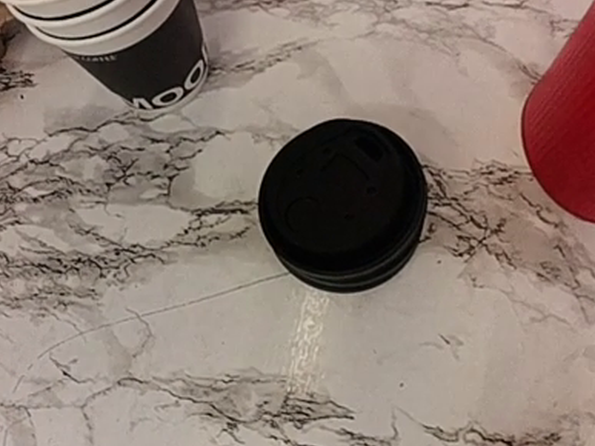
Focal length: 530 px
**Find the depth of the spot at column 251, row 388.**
28.2 cm.

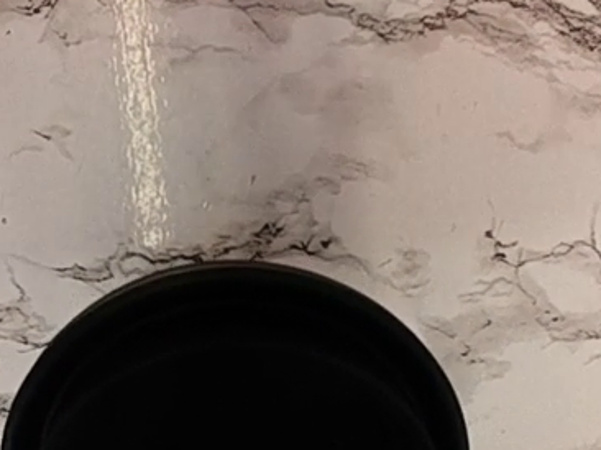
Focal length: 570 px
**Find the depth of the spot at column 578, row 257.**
22.1 cm.

